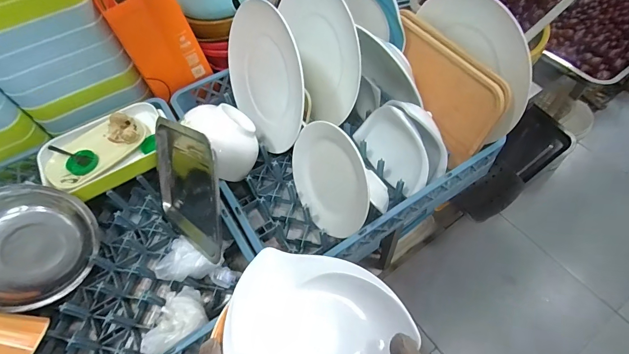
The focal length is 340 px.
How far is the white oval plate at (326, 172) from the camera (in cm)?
56.6
